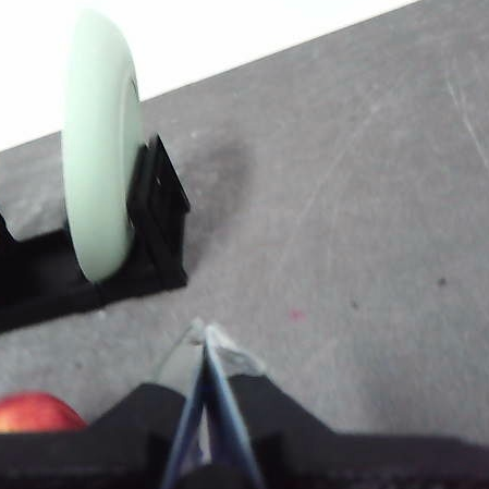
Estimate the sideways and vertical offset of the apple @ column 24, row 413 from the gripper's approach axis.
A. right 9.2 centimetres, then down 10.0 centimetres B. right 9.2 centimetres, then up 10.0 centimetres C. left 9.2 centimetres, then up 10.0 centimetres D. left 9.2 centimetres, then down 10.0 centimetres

D

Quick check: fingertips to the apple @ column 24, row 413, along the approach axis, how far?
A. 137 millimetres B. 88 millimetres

B

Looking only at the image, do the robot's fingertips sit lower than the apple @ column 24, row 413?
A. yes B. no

B

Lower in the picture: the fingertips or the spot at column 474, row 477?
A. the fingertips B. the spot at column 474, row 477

B

